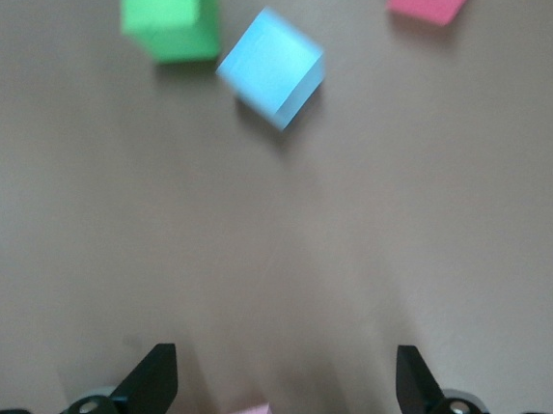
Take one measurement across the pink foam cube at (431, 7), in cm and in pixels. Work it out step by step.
Actual size: about 6.6 cm
Edges: (387, 7), (460, 7)
Apparent size = 460 - 387 = 73 px
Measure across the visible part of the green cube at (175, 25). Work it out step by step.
Actual size: about 8.5 cm
Edges: (122, 25), (218, 25)
Apparent size = 218 - 122 = 96 px
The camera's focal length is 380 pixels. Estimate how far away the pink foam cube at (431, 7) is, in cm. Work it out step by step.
Distance = focal length * actual size / apparent size = 380 * 6.6 / 73 = 34.4 cm
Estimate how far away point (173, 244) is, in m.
0.369
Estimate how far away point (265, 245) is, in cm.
36.4
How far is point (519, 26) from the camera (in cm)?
34.4
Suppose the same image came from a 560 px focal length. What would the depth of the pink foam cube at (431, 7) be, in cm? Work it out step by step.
Distance = focal length * actual size / apparent size = 560 * 6.6 / 73 = 50.6 cm
